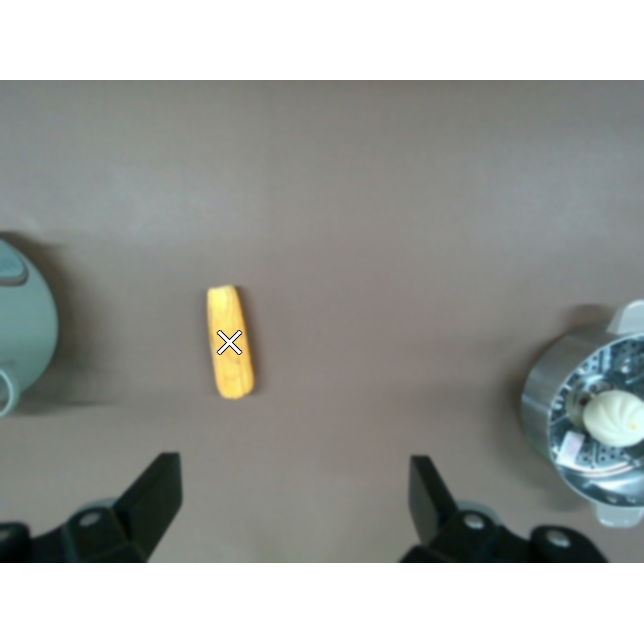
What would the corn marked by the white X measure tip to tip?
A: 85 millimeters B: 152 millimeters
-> B
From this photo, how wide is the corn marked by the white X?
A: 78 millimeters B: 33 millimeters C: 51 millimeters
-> C
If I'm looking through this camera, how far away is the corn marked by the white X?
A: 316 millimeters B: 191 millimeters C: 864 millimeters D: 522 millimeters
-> D
